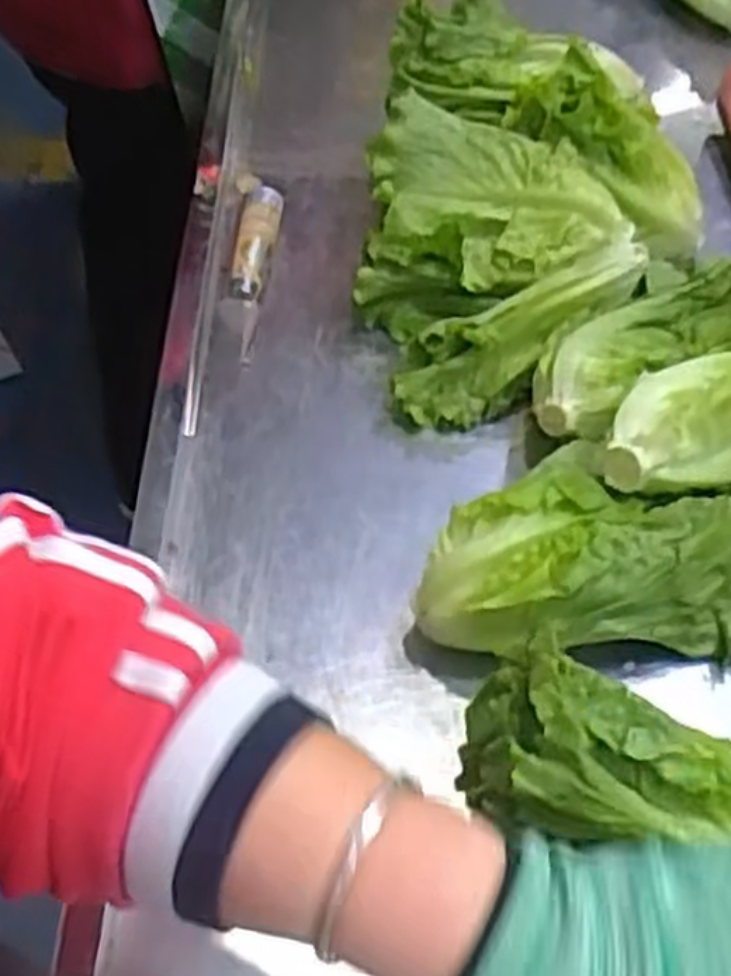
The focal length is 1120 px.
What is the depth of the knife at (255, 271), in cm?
73.2
